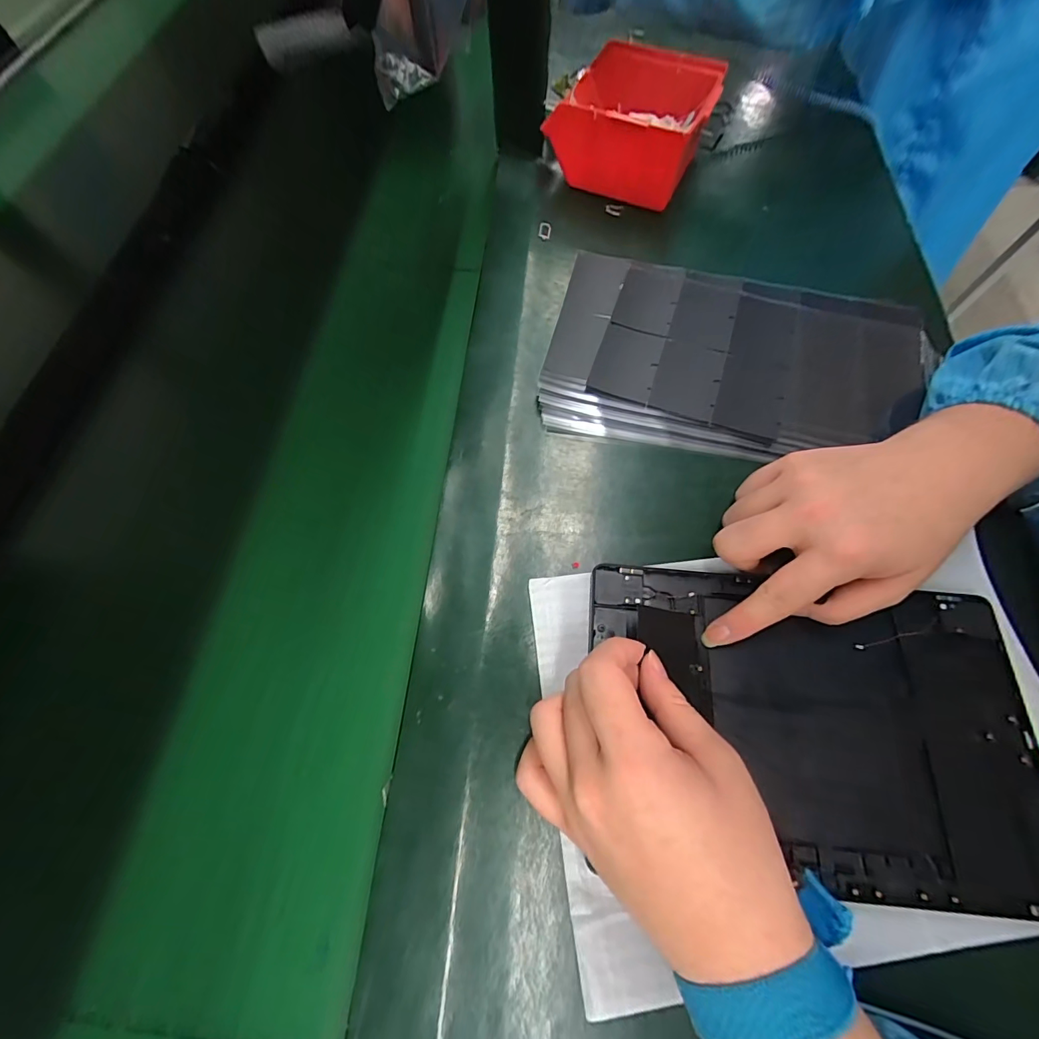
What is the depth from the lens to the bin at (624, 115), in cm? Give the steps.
Edges: (657, 47), (590, 194)
Real size parallel to the image plane: about 15.3 cm
Size in the image = sqrt((657 - 590)^2 + (194 - 47)^2) = 162 px
Focal length: about 440 px
Distance = focal length * real size / size in the image = 440 * 15.3 / 162 = 41.6 cm
